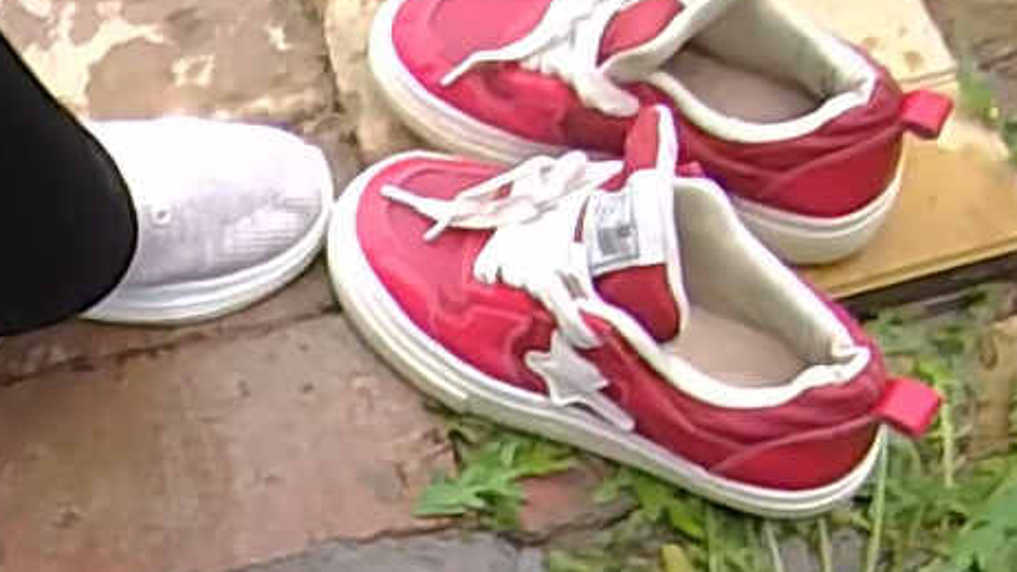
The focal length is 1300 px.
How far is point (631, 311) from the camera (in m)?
0.486
